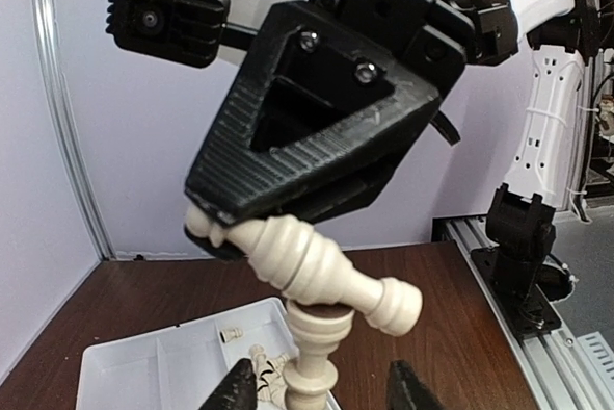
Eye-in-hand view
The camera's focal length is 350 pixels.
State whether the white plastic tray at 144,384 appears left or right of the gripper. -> Left
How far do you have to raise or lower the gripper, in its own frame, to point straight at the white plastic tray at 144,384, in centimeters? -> 26.8cm down
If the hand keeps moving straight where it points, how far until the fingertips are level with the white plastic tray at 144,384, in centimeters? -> Approx. 15.8cm
